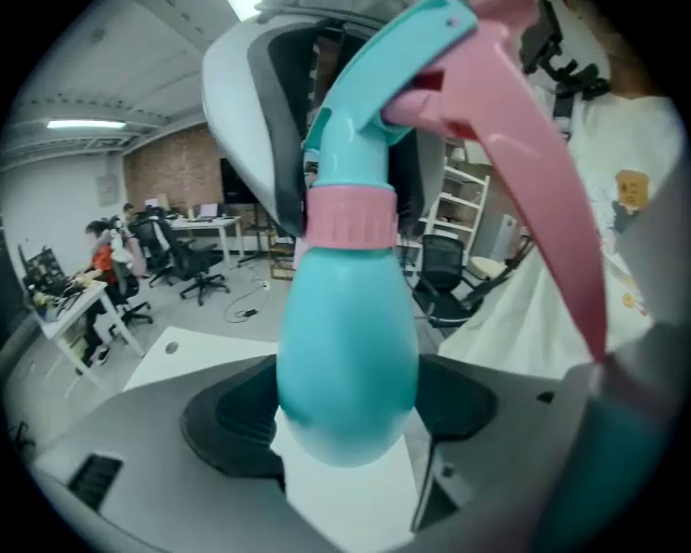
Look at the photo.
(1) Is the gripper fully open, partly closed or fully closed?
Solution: Partly closed
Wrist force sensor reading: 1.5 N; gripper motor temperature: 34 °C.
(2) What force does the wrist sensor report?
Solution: The wrist sensor reports a force of 1.5 N.
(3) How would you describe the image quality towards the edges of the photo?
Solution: Distorted by a fisheye lens, with dark corners
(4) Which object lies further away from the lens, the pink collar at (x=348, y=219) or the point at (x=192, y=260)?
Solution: the point at (x=192, y=260)
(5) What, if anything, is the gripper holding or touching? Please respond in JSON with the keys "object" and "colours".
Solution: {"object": "spray bottle", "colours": ["teal", "pink"]}
